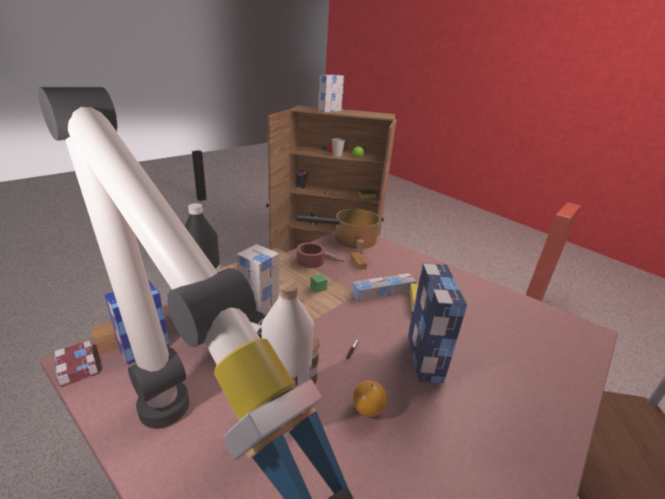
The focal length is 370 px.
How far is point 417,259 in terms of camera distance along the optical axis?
1351 millimetres

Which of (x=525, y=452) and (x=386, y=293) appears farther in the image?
(x=386, y=293)

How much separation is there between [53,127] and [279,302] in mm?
404

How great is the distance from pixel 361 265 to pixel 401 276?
0.505 feet

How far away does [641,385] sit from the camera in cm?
198.2

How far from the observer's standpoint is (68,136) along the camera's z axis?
51.8 centimetres

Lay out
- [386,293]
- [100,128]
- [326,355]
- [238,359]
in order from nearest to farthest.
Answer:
1. [238,359]
2. [100,128]
3. [326,355]
4. [386,293]

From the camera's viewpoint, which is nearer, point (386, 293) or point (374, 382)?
point (374, 382)

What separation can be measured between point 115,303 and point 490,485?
2.601 ft

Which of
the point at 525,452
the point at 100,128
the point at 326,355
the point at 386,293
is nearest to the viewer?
the point at 100,128

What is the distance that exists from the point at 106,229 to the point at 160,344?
22.3 centimetres

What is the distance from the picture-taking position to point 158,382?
2.137 feet

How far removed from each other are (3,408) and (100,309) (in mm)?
708

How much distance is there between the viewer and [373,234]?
138.5 cm

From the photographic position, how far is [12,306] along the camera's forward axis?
2.199 metres

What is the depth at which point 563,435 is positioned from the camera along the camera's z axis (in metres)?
0.736

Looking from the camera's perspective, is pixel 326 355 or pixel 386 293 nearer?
pixel 326 355

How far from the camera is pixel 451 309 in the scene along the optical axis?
0.738m

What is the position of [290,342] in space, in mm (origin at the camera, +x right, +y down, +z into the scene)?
(-67, 148, 584)

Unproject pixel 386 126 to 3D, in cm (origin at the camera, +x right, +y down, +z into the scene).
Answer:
(38.4, -86.5, 258.7)

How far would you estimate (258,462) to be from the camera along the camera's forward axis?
0.356 metres

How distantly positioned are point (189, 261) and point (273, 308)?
20.0 centimetres

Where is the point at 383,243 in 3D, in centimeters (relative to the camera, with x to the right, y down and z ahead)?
(20.2, -2.5, 144.8)
